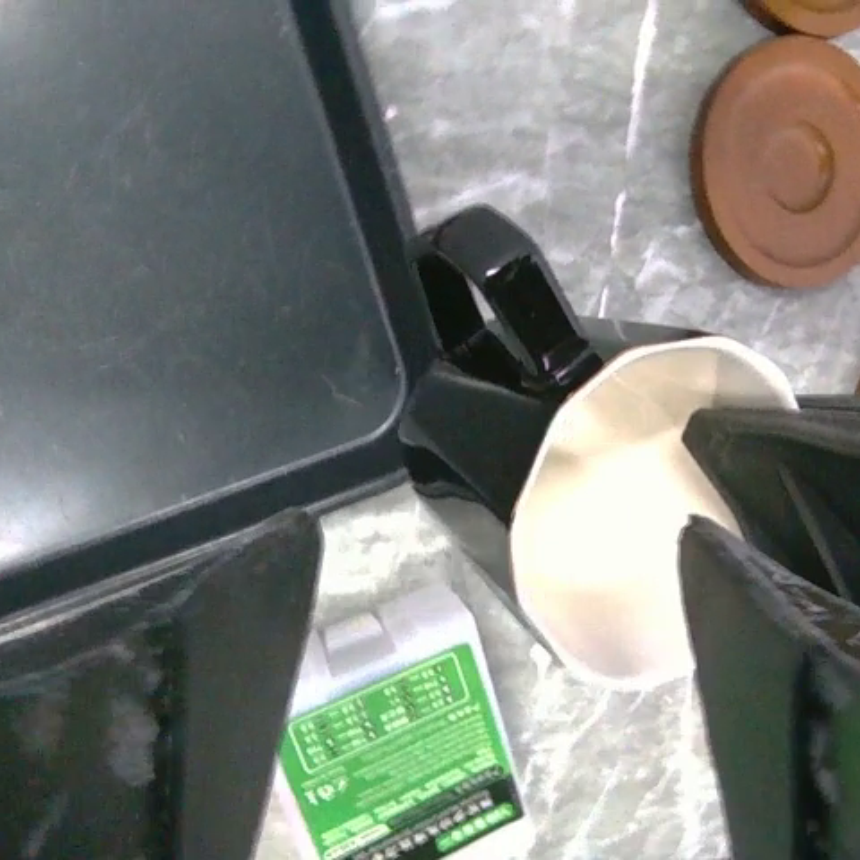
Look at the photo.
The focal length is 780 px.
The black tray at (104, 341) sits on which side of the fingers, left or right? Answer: left
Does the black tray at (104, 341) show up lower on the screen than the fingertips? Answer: no
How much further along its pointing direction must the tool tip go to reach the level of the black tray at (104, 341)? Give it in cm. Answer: 10.9
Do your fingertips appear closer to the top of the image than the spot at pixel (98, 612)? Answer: yes
